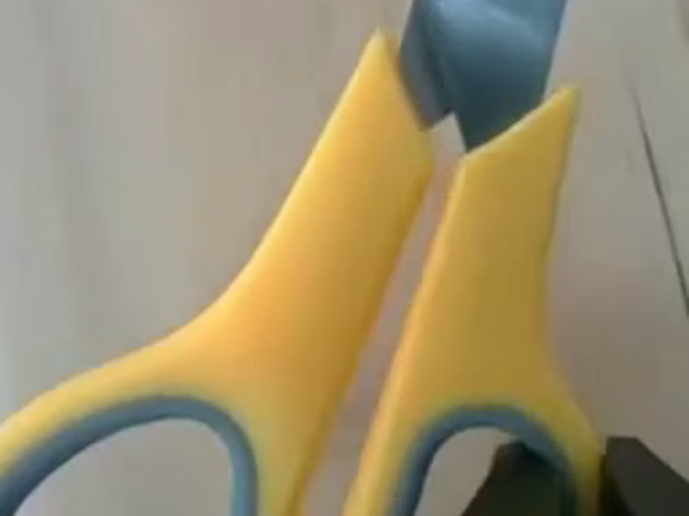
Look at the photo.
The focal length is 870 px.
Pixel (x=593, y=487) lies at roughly 9.0 centimeters from the camera.
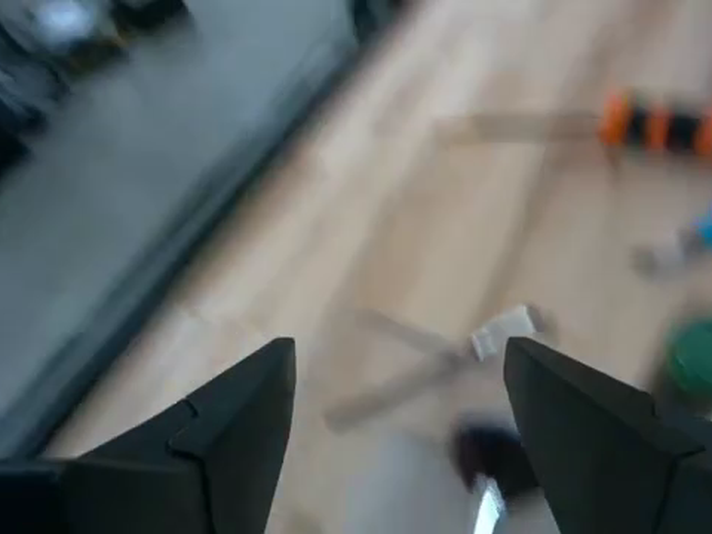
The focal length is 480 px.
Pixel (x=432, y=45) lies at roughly 51.5 centimeters from the camera.
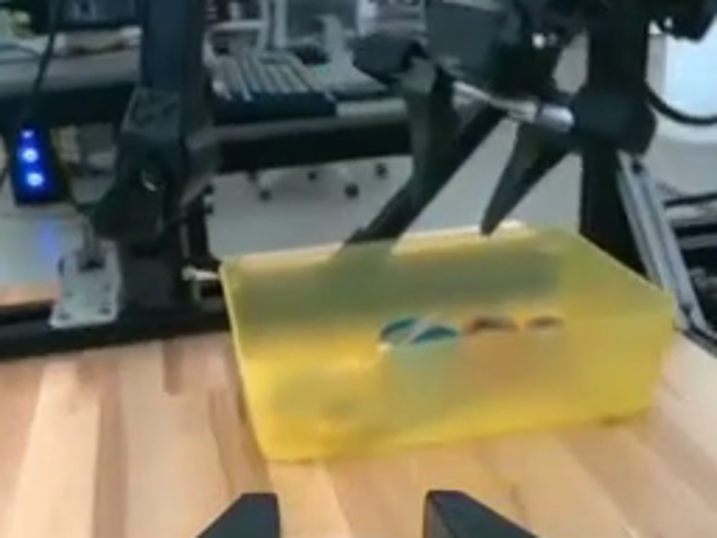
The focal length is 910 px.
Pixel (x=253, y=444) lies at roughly 53.4 centimeters from the camera.
